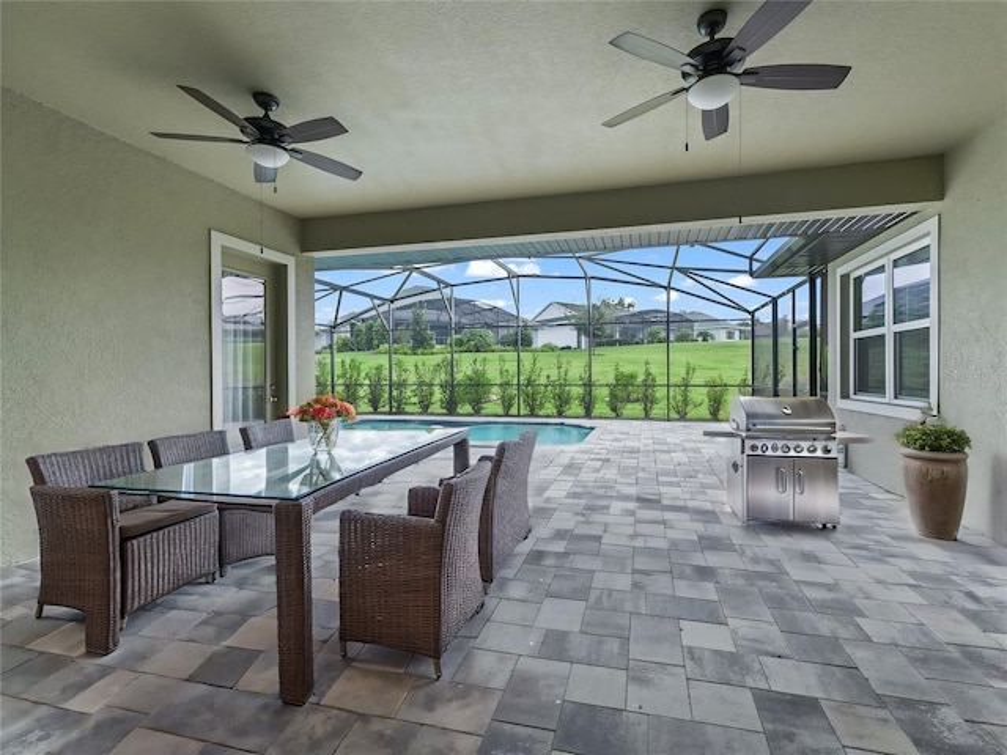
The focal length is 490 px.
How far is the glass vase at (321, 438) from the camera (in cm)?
309.0
